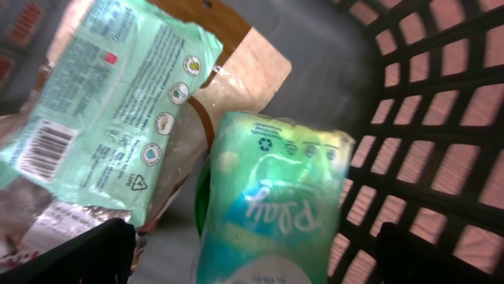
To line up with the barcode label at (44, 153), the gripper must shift left.
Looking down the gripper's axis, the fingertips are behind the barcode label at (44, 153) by 4 centimetres.
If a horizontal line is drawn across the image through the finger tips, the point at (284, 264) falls below it.
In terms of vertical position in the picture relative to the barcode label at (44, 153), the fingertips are further down.
